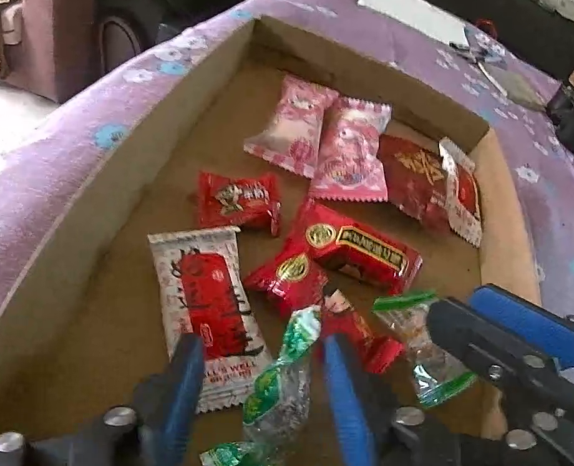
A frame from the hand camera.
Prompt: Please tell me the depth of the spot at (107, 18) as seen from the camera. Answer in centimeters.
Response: 107.9 cm

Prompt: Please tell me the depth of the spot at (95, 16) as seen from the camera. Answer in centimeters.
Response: 108.7 cm

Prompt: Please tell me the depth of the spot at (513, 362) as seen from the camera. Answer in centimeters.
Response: 10.0 cm

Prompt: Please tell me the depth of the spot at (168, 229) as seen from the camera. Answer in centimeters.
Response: 17.0 cm

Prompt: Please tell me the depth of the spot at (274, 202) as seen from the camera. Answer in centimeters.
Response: 18.5 cm

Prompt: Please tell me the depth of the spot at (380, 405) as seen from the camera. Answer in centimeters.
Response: 8.4 cm

